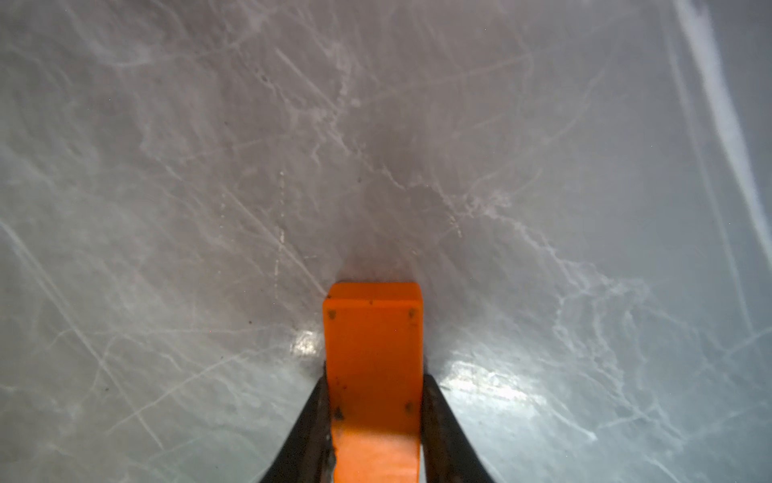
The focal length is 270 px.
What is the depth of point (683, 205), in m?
0.077
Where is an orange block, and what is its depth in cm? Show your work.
Position in the image: (374, 314)
Edge pixels: (328, 382), (422, 382)
Span in pixels = 422 - 328 = 94 px
Physical span ≈ 2.8 cm
Depth = focal length * physical span / span in pixels = 270 * 2.8 / 94 = 8.0 cm
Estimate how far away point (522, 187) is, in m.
0.079
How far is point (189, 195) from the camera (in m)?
0.088
